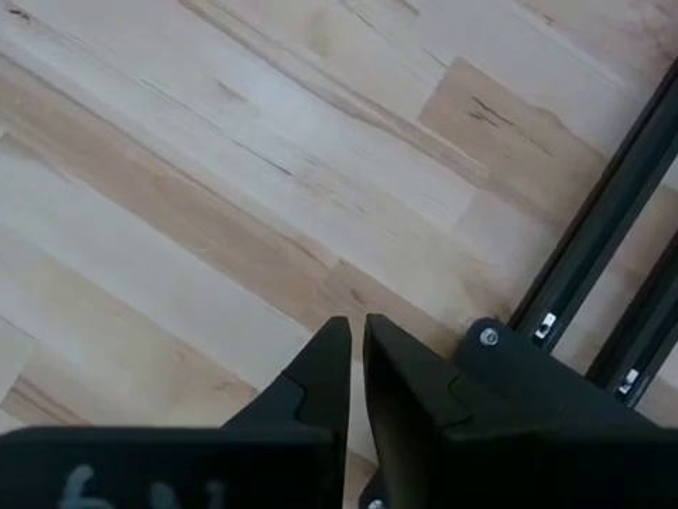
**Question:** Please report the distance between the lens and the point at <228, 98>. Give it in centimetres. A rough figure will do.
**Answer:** 25 centimetres.

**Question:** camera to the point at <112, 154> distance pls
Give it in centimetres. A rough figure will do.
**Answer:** 25 centimetres.

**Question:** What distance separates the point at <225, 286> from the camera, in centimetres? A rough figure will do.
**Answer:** 25 centimetres.

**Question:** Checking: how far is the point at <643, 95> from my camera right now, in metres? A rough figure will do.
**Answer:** 0.27 metres.

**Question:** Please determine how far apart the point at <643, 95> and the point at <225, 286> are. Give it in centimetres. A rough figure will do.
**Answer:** 26 centimetres.

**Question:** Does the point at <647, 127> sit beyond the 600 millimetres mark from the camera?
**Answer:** No.

